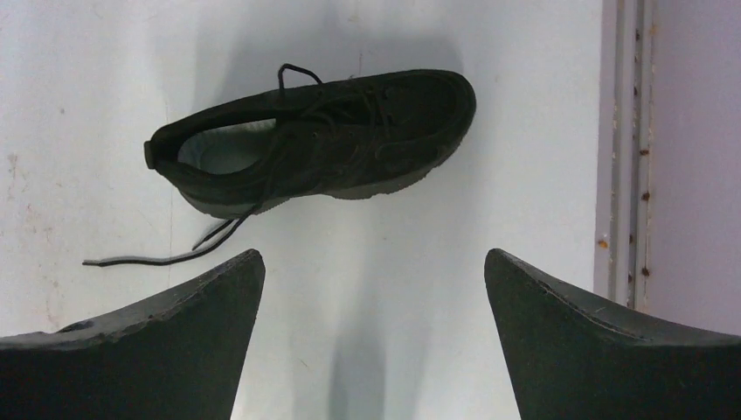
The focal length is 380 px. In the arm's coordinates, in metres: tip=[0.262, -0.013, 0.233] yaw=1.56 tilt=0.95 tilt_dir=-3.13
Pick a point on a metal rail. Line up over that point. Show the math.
Metal rail: at (625, 149)
Going straight down, the gripper lands at: (382, 243)
Gap right in the picture ≈ 0.248 m
Gap up in the picture ≈ 0.092 m
Picture right, in the arm's axes = (cos(yaw), sin(yaw)) = (cos(1.56), sin(1.56)) = (0.011, 1.000)
Picture up, in the arm's axes = (-sin(yaw), cos(yaw)) = (-1.000, 0.011)
Move = gap right × picture right + gap up × picture up = 0.248 × (0.011, 1.000) + 0.092 × (-1.000, 0.011) = (-0.089, 0.249) m
Goal = tip + move = (0.262, -0.013) + (-0.089, 0.249) = (0.173, 0.236) m
Distance to move = √((-0.089)² + 0.249²) = 0.264 m
Lined up before moving (within 0.02 m)? 0.264 ≥ 0.02, so no
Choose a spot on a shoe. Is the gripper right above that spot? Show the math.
Shoe: at (349, 141)
Going straight down, the gripper lands at: (382, 243)
Gap right in the picture ≈ -0.023 m
Gap up in the picture ≈ 0.084 m
Picture right, in the arm's axes = (cos(yaw), sin(yaw)) = (cos(1.56), sin(1.56)) = (0.011, 1.000)
Picture up, in the arm's axes = (-sin(yaw), cos(yaw)) = (-1.000, 0.011)
Move = gap right × picture right + gap up × picture up = -0.023 × (0.011, 1.000) + 0.084 × (-1.000, 0.011) = (-0.084, -0.022) m
Goal = tip + move = (0.262, -0.013) + (-0.084, -0.022) = (0.178, -0.035) m
Distance to move = √((-0.084)² + (-0.022)²) = 0.087 m
Lined up (within 0.02 m)? 0.087 ≥ 0.02, so no
